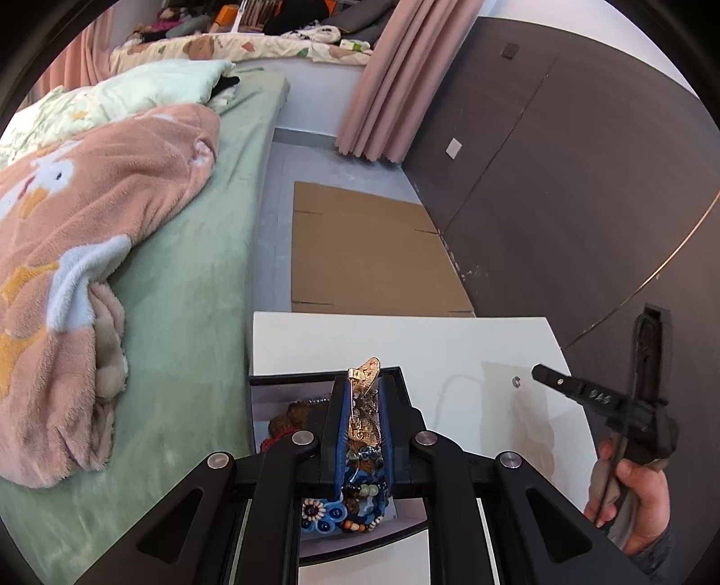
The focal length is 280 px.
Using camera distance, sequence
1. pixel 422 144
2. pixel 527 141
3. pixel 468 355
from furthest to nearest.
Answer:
pixel 422 144
pixel 527 141
pixel 468 355

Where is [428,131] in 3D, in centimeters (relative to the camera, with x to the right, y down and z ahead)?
(37.5, -102.7, 128.9)

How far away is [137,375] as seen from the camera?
0.546 ft

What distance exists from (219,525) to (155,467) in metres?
0.163

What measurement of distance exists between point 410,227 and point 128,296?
116.2 centimetres

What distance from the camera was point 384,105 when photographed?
1.140m

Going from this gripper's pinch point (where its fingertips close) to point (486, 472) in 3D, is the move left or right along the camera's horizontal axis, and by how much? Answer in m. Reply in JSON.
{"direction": "right", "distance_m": 0.036}

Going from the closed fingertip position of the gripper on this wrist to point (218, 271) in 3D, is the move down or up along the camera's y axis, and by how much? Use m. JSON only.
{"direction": "up", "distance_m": 0.078}

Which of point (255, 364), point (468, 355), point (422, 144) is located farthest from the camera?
point (422, 144)

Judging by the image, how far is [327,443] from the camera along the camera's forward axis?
0.074 m

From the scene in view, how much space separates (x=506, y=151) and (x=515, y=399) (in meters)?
0.965

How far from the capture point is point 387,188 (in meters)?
1.364

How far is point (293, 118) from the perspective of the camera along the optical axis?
1.230m

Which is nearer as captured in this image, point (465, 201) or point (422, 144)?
point (465, 201)

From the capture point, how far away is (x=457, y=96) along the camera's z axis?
1.031 metres

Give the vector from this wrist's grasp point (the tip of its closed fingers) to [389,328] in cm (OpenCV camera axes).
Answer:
(2.8, -1.9, 15.0)

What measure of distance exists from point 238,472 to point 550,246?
919 millimetres

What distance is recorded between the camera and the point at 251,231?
0.324 meters

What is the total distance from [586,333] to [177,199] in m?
0.925

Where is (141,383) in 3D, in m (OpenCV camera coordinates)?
(-0.177, 0.057, 0.165)

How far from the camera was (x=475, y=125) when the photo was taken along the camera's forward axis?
949 mm

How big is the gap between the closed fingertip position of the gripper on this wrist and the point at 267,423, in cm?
9.5

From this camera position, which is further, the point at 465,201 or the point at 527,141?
the point at 465,201

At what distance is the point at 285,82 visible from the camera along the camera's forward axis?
860mm

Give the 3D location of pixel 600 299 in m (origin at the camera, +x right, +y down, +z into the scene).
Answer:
(0.637, -0.035, 0.538)

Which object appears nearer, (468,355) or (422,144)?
(468,355)

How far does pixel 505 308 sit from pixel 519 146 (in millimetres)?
609
